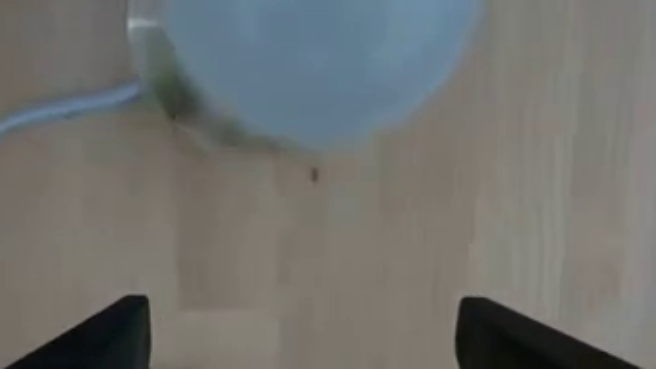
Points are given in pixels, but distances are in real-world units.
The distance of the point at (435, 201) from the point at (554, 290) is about 0.07 meters.
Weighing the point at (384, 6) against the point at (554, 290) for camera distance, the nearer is the point at (384, 6).
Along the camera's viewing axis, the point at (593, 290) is 0.30 meters out.
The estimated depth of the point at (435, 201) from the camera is 0.28 meters.
